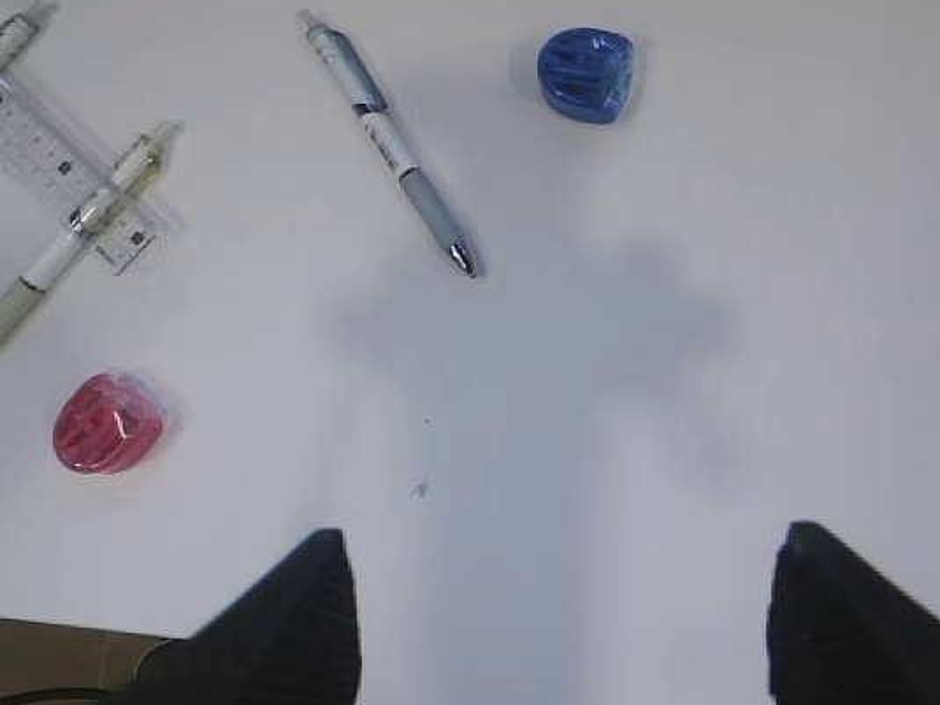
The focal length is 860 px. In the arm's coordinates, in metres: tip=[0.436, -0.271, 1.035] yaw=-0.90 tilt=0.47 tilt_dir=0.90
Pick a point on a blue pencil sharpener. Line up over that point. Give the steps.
Blue pencil sharpener: at (584, 60)
Spot straight below the gripper: (612, 447)
Gap right in the picture ~ -0.011 m
Gap up in the picture ~ 0.168 m
Picture right, in the arm's axes = (cos(yaw), sin(yaw)) = (cos(-0.90), sin(-0.90)) = (0.622, -0.783)
Picture up, in the arm's axes = (-sin(yaw), cos(yaw)) = (0.783, 0.622)
Move = gap right * picture right + gap up * picture up = -0.011 * (0.622, -0.783) + 0.168 * (0.783, 0.622) = (0.125, 0.113) m
Target = tip + move = (0.436, -0.271) + (0.125, 0.113) = (0.561, -0.158) m
Distance to move = sqrt(0.125**2 + 0.113**2) = 0.169 m
Lined up already (within 0.02 m)? 0.169 >= 0.02, so no
